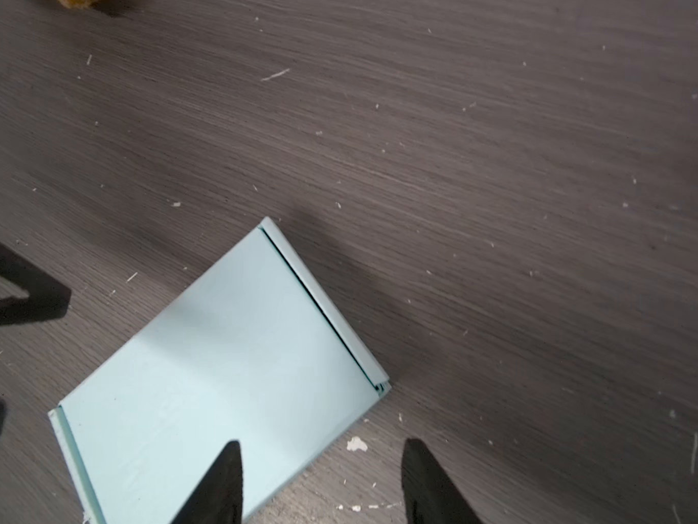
### camera distance: the spot at (219, 1) less than the spot at (583, 493)?
No

### Which is the more faraway one, the spot at (229, 258) or the spot at (512, 81)?
The spot at (512, 81)

### What's the distance to the spot at (128, 305) from the camera position?
Around 22.9 cm

### Checking: how far is the spot at (219, 1) from the spot at (229, 258)?
Around 23.4 cm

### Compute the depth of the spot at (523, 122) in camera coordinates.
Around 21.6 cm

### Quick one: depth of the spot at (260, 205)?
Around 23.1 cm

